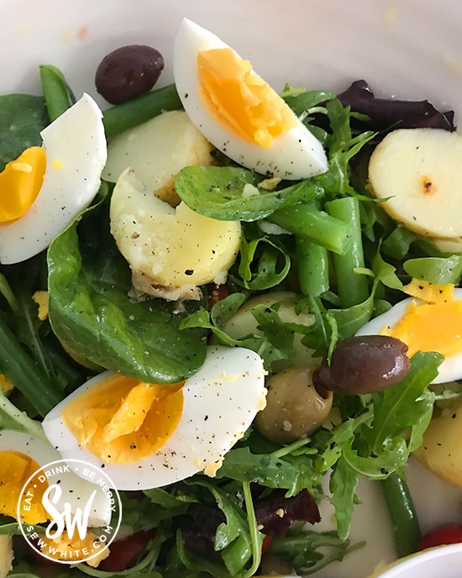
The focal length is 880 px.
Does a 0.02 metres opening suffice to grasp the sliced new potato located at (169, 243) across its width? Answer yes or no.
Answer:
no
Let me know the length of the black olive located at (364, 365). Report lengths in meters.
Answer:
0.02
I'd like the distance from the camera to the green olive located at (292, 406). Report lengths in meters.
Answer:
0.22
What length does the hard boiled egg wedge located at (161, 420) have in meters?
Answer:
0.05
